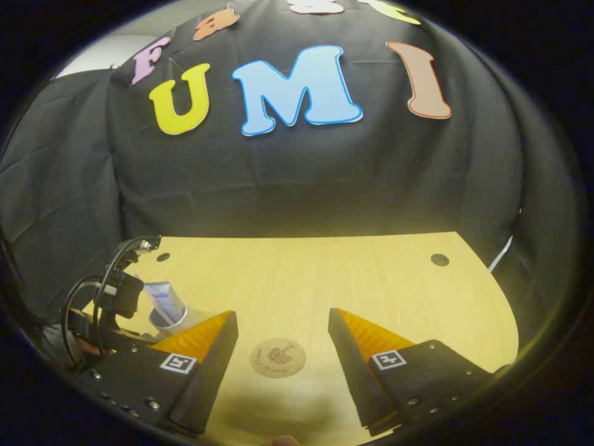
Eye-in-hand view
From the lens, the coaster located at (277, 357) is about 28.2 cm away.
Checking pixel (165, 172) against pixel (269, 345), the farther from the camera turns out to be pixel (165, 172).
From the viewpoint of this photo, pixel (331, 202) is 62.9 cm away.
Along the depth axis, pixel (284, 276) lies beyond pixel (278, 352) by 20.5 cm.
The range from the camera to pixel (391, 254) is 53.1 cm.
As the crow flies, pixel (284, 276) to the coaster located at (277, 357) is 24.7 cm.
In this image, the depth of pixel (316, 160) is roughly 56.9 cm.
